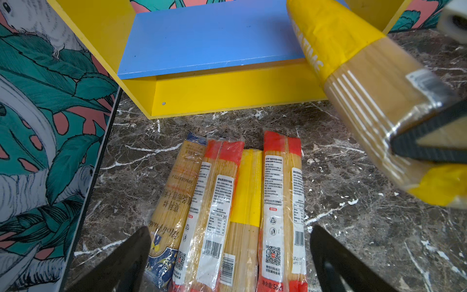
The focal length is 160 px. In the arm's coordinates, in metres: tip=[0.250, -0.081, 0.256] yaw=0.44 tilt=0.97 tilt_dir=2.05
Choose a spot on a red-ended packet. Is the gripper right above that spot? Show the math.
Red-ended packet: at (281, 251)
Going straight down, the gripper lands at: (236, 236)
Error right in the image ≈ 0.070 m
Error up in the image ≈ -0.020 m
Image right, in the arm's axes = (cos(yaw), sin(yaw)) = (cos(0.44), sin(0.44)) = (0.905, 0.426)
Image up, in the arm's axes = (-sin(yaw), cos(yaw)) = (-0.426, 0.905)
Move = error right · image right + error up · image up = 0.070 · (0.905, 0.426) + (-0.020) · (-0.426, 0.905) = (0.072, 0.012) m
New position = tip + move = (0.250, -0.081) + (0.072, 0.012) = (0.322, -0.069) m
Length of the move = √(0.072² + 0.012²) = 0.073 m
Lined up (within 0.02 m)? 0.073 ≥ 0.02, so no
